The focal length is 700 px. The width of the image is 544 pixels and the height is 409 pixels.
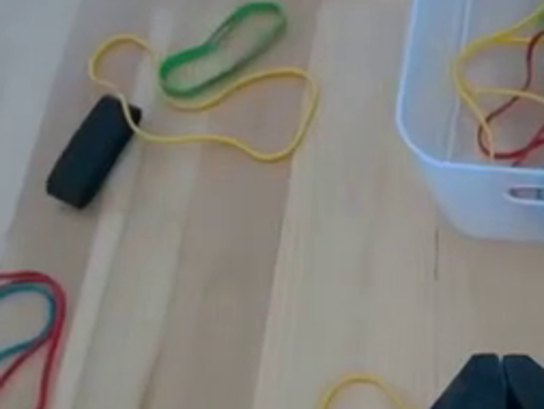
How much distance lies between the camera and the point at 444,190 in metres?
0.262

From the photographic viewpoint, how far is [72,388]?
33.2 cm

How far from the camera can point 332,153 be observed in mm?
344

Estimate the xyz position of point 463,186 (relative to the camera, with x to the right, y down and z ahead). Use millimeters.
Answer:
(70, -7, 251)

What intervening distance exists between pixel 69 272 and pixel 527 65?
0.242m

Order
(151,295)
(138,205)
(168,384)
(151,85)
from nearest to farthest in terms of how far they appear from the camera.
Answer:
1. (168,384)
2. (151,295)
3. (138,205)
4. (151,85)

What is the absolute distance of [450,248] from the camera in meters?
0.306

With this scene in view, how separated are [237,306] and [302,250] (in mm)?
39

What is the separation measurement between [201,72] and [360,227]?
0.127 metres

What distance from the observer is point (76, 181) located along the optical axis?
36.4 cm

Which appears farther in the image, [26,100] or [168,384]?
[26,100]

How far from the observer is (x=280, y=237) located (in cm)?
33.3

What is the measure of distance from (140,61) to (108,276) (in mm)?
122

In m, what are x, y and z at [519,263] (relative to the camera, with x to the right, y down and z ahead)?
(0.109, 0.026, 0.293)

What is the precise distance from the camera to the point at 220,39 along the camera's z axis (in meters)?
0.393

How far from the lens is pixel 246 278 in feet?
1.080

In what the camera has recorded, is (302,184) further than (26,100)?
No

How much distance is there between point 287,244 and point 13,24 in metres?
0.219

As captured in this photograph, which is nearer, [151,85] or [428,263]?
[428,263]

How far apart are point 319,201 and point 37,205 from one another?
0.476ft

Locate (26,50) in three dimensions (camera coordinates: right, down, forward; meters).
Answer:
(-0.131, -0.083, 0.428)

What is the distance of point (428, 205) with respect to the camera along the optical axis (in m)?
0.317

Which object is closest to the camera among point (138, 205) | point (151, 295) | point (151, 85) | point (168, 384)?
point (168, 384)
